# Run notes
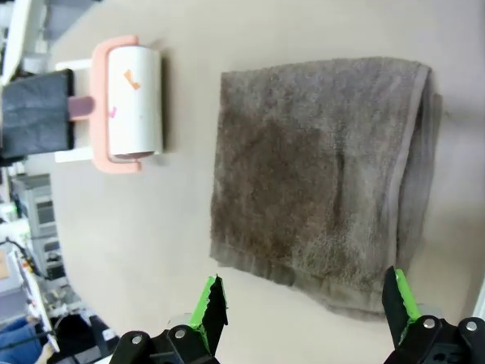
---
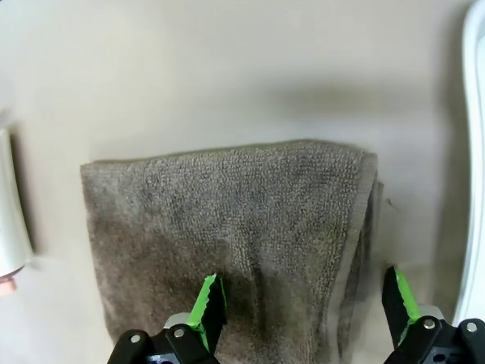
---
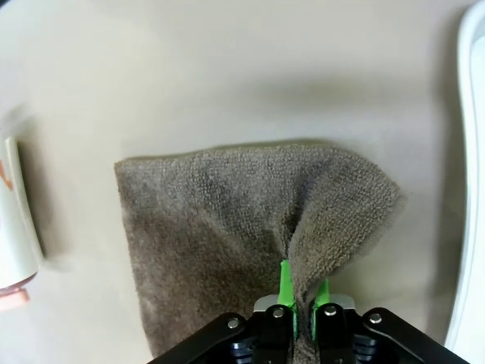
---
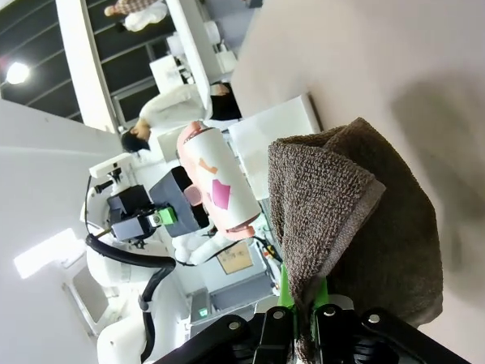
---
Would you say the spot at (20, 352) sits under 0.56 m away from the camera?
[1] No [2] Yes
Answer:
[1] No
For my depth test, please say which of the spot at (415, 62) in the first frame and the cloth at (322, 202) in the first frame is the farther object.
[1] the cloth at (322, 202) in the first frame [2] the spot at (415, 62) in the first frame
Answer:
[1] the cloth at (322, 202) in the first frame
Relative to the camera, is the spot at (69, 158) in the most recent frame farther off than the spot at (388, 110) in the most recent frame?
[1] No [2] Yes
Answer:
[2] Yes
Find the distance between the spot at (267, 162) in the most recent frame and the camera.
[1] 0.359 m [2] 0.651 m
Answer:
[1] 0.359 m
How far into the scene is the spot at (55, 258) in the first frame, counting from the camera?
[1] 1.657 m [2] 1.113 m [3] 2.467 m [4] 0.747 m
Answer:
[1] 1.657 m
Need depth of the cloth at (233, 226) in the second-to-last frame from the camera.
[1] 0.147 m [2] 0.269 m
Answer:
[1] 0.147 m
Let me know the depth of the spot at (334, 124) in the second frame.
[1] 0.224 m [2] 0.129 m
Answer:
[2] 0.129 m
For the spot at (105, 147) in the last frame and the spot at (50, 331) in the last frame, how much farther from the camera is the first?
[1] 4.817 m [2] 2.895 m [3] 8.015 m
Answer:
[2] 2.895 m
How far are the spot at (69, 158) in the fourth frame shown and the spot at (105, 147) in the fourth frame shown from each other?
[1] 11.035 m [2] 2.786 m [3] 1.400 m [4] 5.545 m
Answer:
[3] 1.400 m
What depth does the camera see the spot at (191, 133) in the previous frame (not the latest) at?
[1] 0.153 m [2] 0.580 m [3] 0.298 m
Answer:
[1] 0.153 m
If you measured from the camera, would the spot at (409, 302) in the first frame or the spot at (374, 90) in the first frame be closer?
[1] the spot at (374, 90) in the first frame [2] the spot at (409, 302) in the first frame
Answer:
[2] the spot at (409, 302) in the first frame
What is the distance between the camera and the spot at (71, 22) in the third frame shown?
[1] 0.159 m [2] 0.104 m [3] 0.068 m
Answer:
[1] 0.159 m
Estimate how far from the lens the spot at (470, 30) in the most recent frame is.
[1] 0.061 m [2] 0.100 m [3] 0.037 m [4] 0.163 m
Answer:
[2] 0.100 m
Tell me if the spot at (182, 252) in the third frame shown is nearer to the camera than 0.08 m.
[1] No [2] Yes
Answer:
[1] No
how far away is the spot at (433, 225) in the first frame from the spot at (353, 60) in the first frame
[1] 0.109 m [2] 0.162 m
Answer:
[1] 0.109 m
